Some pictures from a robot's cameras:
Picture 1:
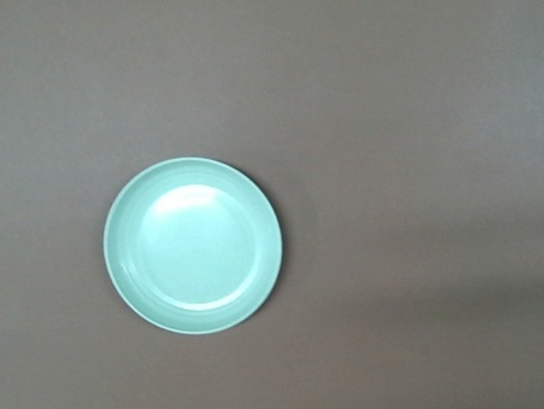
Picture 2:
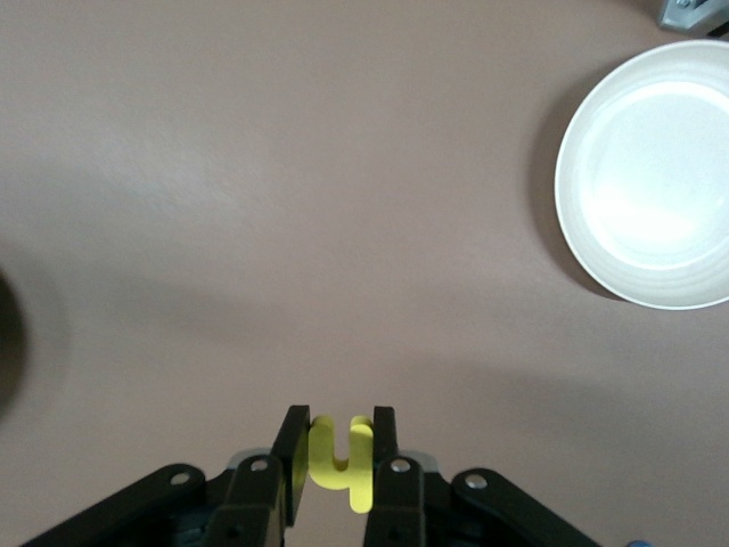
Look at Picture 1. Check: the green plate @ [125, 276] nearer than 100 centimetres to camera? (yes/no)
yes
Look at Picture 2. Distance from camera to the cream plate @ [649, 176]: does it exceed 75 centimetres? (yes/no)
no
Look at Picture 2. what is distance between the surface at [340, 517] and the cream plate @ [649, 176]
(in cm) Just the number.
38.2
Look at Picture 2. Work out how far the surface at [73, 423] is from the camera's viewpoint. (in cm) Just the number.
37.5
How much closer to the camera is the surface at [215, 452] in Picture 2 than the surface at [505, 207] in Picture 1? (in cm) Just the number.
22.7
